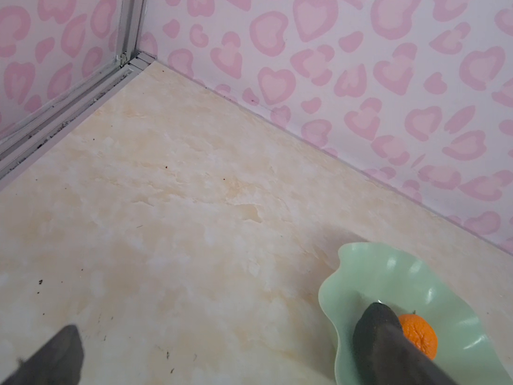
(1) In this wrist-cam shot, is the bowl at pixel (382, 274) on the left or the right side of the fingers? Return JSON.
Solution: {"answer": "right"}
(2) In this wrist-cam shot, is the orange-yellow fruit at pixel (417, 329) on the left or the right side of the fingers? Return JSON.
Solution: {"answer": "right"}
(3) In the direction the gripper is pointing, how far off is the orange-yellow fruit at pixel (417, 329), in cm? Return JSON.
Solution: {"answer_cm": 17.6}
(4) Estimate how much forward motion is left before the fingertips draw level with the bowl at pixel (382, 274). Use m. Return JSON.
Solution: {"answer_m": 0.239}
